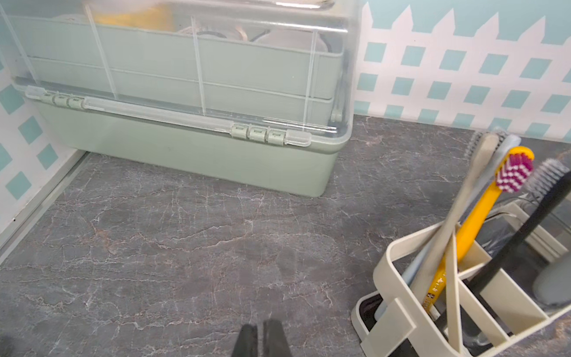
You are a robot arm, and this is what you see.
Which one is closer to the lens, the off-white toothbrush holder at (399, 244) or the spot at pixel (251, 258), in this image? Looks like the off-white toothbrush holder at (399, 244).
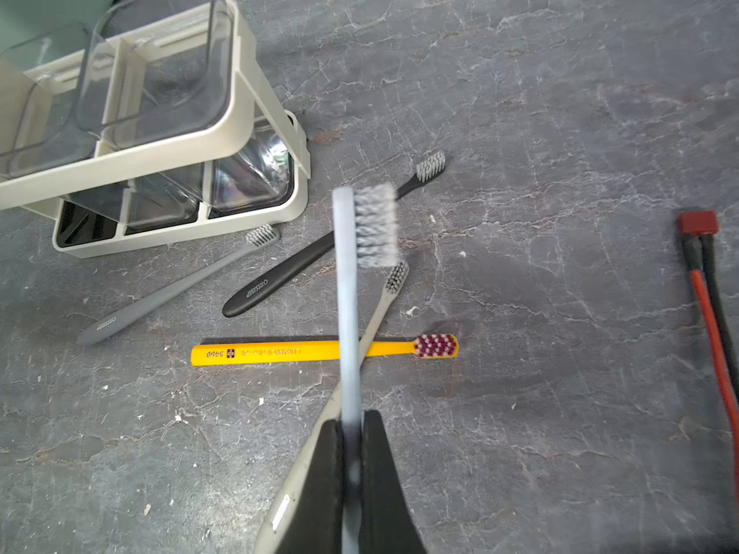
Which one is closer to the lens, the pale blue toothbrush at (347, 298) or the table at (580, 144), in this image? Looks like the pale blue toothbrush.
